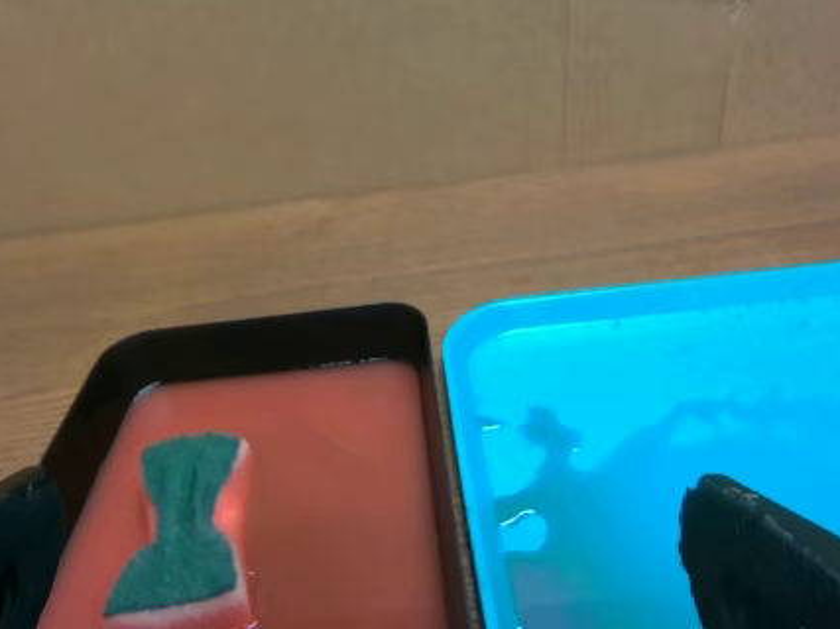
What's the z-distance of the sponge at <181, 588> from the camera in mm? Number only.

242

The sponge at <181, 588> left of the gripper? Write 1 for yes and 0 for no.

1

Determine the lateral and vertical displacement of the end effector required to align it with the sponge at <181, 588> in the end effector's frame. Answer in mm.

73 left; 141 down

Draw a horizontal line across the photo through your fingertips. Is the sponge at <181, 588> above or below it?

below

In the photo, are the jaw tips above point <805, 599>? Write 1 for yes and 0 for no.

1

